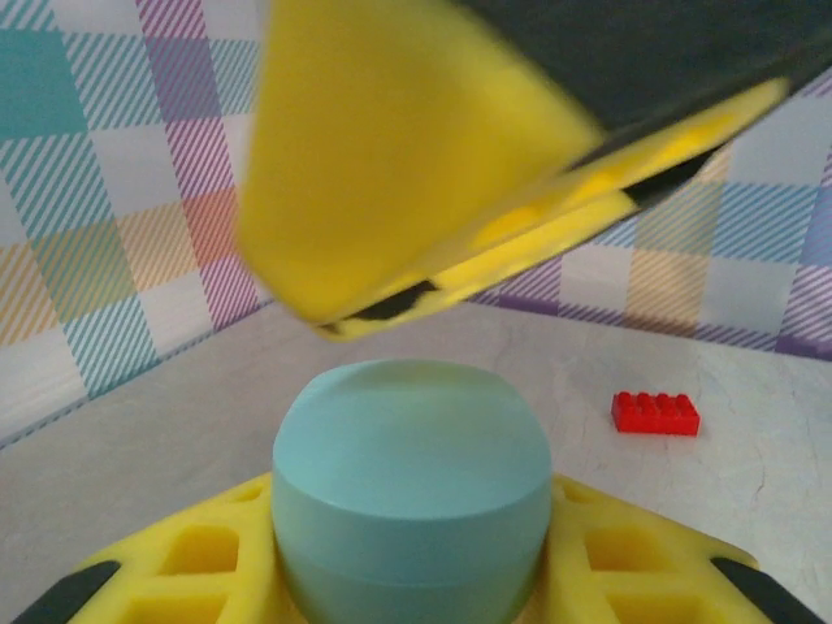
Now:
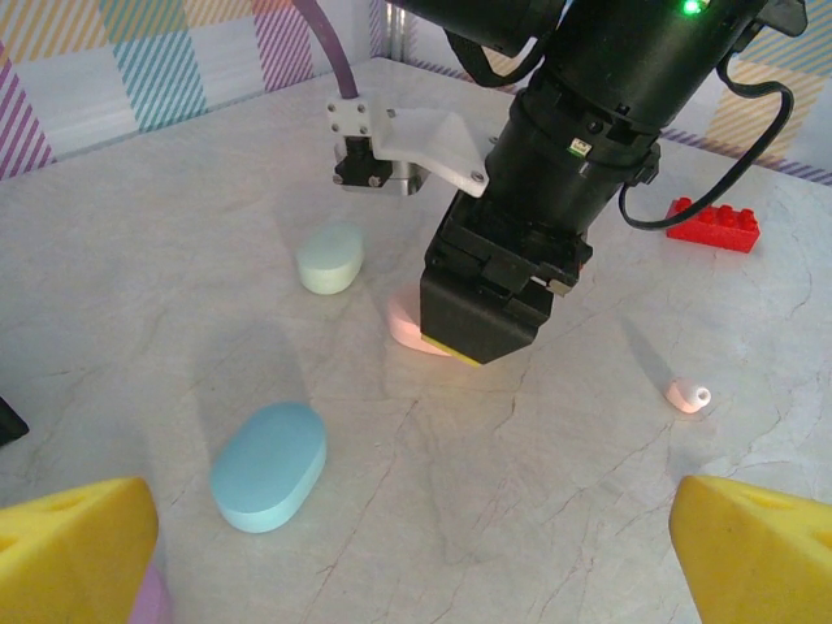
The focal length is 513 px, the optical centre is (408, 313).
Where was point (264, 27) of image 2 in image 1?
[210, 274]
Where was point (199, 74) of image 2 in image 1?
[149, 330]
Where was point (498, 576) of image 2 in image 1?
out of view
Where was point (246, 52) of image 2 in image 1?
[193, 300]
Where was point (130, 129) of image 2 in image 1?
[78, 396]
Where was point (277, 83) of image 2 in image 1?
[225, 320]
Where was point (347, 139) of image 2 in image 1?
moved
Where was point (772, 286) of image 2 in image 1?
[729, 471]
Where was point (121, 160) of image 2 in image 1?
[69, 436]
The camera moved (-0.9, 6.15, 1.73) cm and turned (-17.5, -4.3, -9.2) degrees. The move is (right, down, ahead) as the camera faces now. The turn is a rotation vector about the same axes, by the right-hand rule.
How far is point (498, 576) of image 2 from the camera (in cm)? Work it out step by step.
Match in image 1: out of view, so can't triangulate
Estimated depth ≈ 21.5 cm
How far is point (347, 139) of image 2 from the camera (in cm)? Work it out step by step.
Match in image 1: it moved, so can't triangulate
Estimated depth ≈ 22.4 cm
